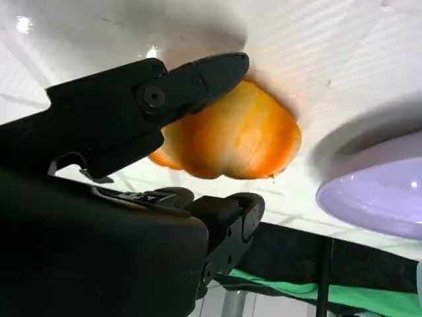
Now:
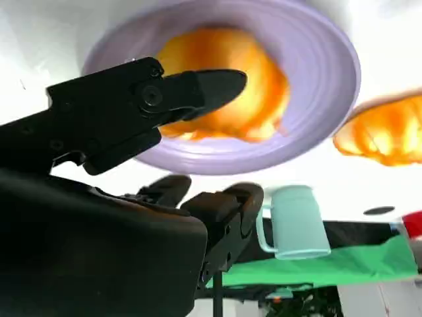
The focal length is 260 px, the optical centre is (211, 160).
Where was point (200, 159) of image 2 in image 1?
[392, 218]
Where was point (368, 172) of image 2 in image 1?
out of view
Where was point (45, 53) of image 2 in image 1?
[301, 123]
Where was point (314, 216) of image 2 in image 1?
out of view
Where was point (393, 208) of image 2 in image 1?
out of view
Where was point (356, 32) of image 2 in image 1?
out of view
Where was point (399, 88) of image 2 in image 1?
out of view
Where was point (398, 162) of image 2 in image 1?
out of view
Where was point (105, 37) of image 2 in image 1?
[386, 120]
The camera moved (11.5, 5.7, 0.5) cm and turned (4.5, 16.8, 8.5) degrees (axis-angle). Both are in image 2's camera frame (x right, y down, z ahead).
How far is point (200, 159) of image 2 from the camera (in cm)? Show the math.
In image 1: (392, 218)
Lens distortion: small
Without the rotation = (392, 218) rotated by (-4.5, -16.8, -8.5) degrees = (304, 211)
Parallax in x = 304 - 200 = 104 px
Pixels from centre = 304 - 211 = 93 px
Depth = (focal length * move right - pixels from centre * move ahead) / parallax = (260 * 11.5 - 93 * 0.5) / 104 = (2990 - 46.5) / 104 = 2943.5 / 104 = 28.3 cm
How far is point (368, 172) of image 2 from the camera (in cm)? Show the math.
In image 1: out of view, so can't triangulate
Depth ≈ 34.5 cm
